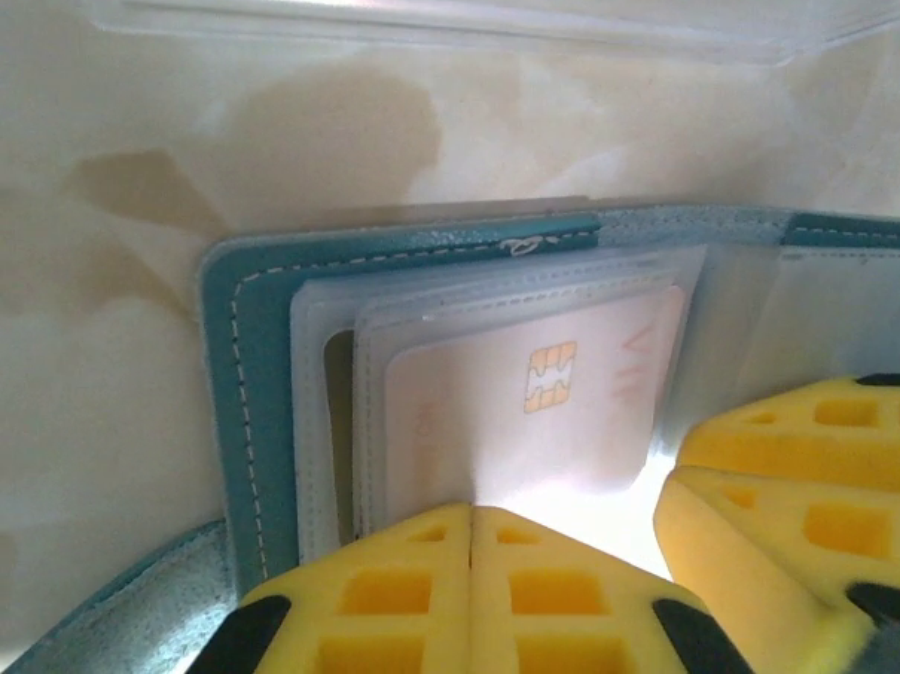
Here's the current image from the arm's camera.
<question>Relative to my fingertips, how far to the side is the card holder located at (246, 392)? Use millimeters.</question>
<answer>28 to the left</answer>
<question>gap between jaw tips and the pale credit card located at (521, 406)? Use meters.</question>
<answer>0.02</answer>
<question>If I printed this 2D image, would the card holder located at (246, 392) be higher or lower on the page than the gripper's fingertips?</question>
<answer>higher</answer>
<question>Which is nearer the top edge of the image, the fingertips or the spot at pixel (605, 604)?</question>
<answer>the fingertips</answer>
